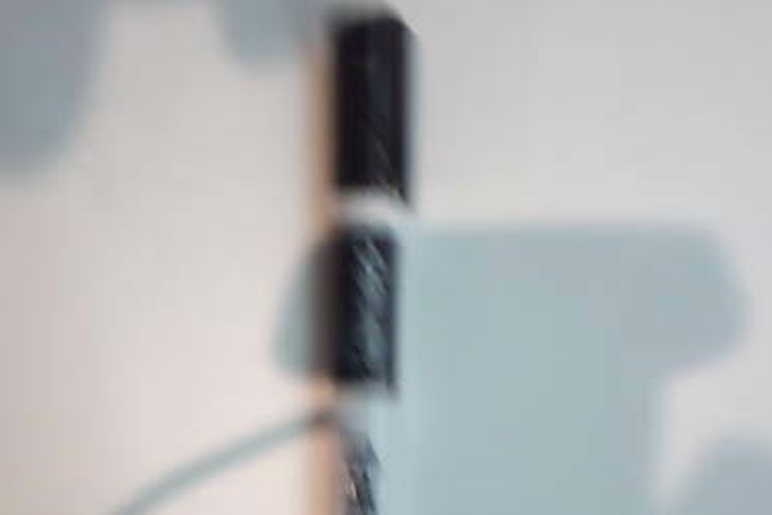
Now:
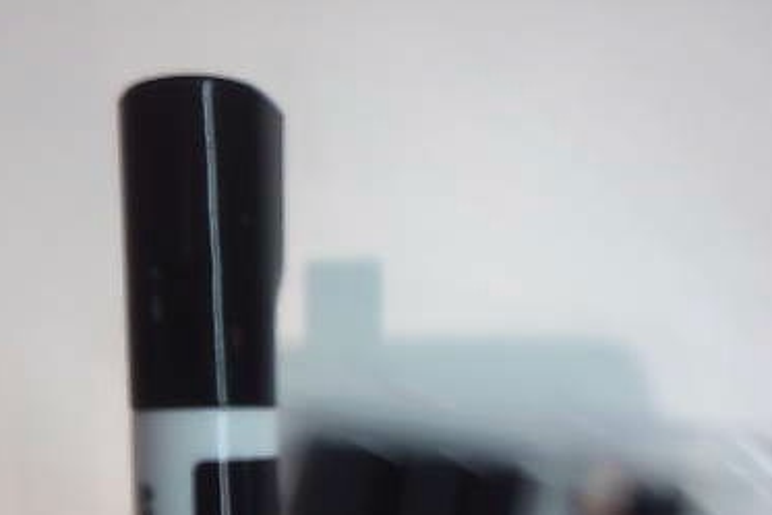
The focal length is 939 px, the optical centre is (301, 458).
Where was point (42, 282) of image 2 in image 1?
out of view
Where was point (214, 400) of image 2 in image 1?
moved
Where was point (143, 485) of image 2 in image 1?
moved
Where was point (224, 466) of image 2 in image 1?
moved
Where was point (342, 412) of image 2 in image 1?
out of view
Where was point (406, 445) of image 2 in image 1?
out of view
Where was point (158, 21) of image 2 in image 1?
out of view
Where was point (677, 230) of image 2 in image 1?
out of view
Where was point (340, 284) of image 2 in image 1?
out of view
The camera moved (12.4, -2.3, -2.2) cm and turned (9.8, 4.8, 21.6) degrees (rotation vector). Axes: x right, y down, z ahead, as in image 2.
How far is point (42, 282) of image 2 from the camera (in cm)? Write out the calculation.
Match in image 1: out of view, so can't triangulate
Depth ≈ 20.6 cm
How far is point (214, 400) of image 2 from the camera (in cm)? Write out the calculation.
Match in image 1: it moved, so can't triangulate
Depth ≈ 8.7 cm
